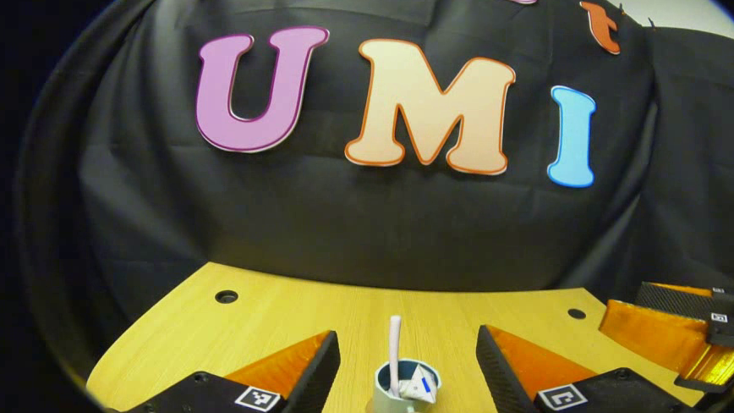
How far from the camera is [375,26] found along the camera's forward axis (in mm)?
442

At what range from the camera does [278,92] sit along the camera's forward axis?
46.9 cm

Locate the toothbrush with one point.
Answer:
(394, 343)

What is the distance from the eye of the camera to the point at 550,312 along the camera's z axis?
1.702 feet

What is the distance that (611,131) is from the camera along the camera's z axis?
51.2 cm

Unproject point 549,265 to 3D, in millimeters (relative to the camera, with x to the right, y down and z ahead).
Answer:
(523, 193, 638)

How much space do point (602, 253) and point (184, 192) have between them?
1245 millimetres

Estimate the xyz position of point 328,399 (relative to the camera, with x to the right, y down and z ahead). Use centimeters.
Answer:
(-7.1, 31.0, 29.6)

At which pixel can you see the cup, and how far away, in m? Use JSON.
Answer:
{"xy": [400, 406], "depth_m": 0.216}

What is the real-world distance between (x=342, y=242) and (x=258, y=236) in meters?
0.200

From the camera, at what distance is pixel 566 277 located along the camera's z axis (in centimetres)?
66.5

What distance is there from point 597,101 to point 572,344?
72.7 cm

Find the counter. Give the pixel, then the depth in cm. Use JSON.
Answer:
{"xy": [343, 313], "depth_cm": 51.6}

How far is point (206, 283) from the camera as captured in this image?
21.28 inches

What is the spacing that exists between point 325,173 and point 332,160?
1.37 inches

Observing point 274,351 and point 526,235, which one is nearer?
point 274,351

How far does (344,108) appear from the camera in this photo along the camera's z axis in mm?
493

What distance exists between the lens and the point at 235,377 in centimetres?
8.1

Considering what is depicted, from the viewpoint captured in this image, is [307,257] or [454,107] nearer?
[454,107]
